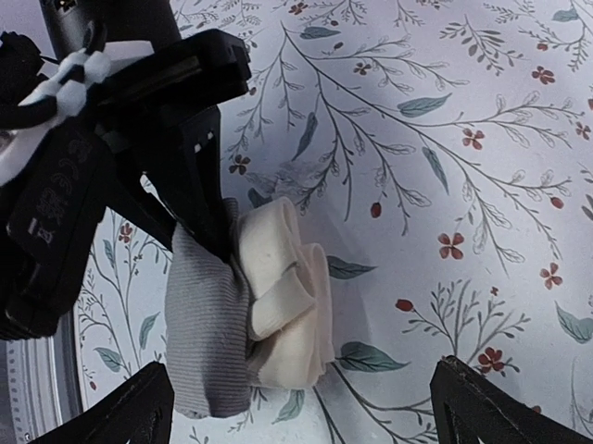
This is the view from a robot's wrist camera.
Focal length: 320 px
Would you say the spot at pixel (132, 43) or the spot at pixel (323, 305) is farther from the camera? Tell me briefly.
That would be the spot at pixel (323, 305).
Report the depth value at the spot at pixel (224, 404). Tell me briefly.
The spot at pixel (224, 404) sits about 10.6 cm away.
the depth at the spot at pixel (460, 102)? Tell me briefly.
I'd estimate 16.0 cm.
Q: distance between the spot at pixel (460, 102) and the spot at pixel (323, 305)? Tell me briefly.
approx 13.8 cm
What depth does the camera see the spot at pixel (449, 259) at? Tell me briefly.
It's 13.6 cm away.
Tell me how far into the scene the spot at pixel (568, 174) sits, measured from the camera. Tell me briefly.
The depth is 12.5 cm.
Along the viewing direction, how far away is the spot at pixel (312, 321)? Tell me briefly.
It's roughly 12.3 cm from the lens.
